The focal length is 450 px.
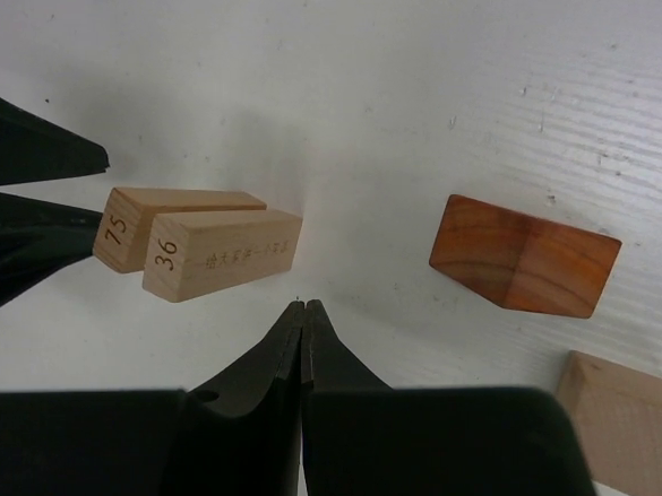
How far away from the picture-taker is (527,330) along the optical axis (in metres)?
0.165

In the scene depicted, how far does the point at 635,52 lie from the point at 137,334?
249 mm

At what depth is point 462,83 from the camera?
16.6 cm

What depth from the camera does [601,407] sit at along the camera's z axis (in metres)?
0.132

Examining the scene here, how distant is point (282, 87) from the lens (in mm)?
193

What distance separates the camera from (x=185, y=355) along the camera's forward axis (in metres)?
0.227

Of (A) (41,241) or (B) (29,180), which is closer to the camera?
(A) (41,241)

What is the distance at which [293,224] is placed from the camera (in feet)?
0.621

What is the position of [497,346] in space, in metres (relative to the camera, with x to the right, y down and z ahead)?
(0.063, 0.037, 0.170)

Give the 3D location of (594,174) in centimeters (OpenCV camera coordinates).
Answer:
(8.9, -2.5, 15.2)

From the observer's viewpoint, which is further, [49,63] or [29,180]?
[49,63]

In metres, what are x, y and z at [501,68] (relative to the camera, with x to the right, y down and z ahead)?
(0.061, -0.064, 0.160)

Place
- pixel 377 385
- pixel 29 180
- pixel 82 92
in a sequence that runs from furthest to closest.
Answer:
pixel 82 92 → pixel 29 180 → pixel 377 385

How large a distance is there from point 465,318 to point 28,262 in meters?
0.163

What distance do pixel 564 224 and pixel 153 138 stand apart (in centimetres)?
18.8

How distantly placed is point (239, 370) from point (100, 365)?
206mm

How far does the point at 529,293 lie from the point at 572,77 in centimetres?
7.6

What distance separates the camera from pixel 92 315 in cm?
25.1

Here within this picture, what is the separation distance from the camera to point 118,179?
0.234 m

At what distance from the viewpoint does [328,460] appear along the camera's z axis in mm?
30

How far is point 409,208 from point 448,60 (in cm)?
5.7

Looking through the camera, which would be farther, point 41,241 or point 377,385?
point 41,241

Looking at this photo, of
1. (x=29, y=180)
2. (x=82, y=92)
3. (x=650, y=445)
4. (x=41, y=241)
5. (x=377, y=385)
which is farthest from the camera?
(x=82, y=92)
